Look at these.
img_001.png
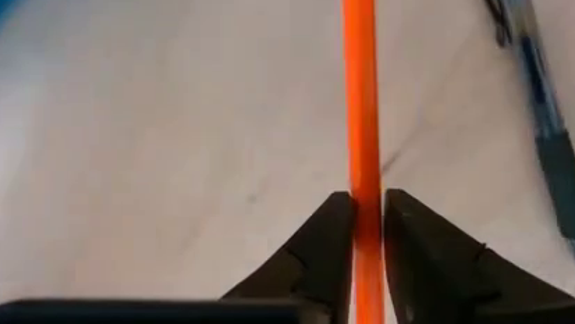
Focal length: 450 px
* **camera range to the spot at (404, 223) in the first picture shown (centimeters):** 8.5
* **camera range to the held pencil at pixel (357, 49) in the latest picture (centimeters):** 9.3
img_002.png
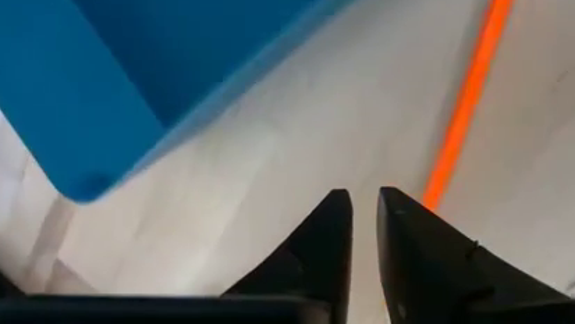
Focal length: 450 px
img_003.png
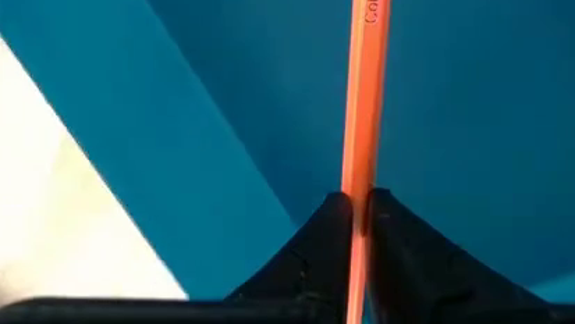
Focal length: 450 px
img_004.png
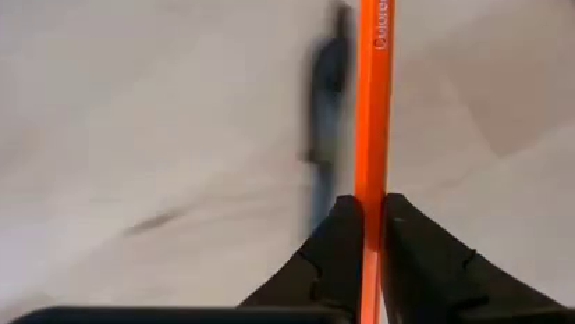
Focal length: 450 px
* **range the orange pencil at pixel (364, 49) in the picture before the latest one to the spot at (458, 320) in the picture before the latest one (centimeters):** 5.7
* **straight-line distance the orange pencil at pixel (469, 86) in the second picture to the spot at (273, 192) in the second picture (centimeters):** 11.3
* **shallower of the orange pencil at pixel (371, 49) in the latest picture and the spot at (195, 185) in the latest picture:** orange pencil at pixel (371, 49) in the latest picture
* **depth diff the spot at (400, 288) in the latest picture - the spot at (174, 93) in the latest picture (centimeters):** -10.0
